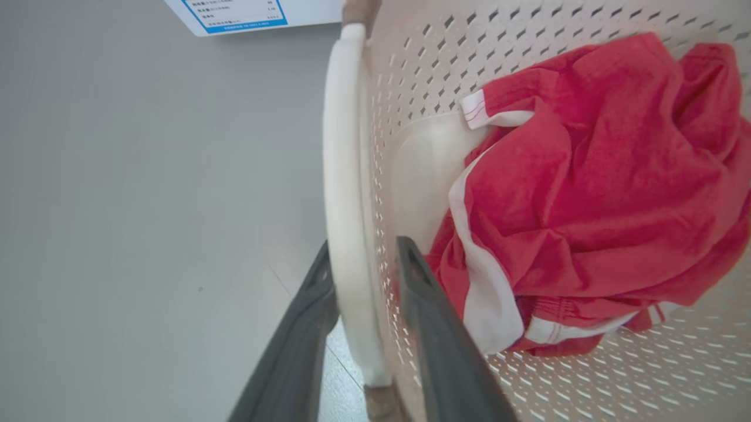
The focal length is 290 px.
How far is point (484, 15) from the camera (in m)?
0.16
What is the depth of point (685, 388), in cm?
15.2
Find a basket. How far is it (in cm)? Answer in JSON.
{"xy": [666, 374], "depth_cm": 16.6}
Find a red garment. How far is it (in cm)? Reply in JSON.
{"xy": [603, 188], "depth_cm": 18.2}
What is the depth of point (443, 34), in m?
0.17
